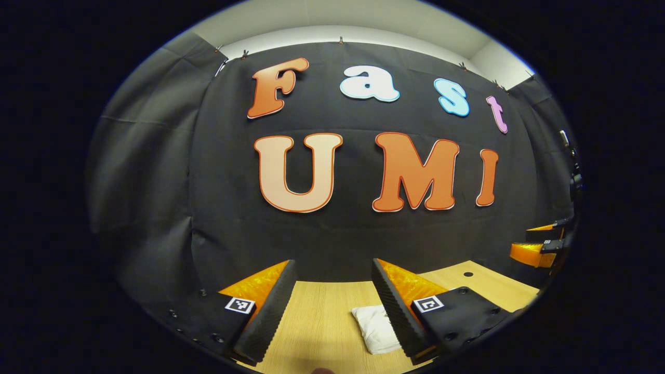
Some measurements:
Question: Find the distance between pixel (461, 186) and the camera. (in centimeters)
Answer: 43.7 cm

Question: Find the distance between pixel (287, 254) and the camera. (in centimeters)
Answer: 46.4 cm

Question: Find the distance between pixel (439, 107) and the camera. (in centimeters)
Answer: 40.2 cm

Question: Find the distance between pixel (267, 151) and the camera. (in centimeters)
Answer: 42.8 cm

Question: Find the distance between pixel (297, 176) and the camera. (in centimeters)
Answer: 44.5 cm

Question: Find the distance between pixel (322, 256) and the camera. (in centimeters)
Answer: 46.0 cm

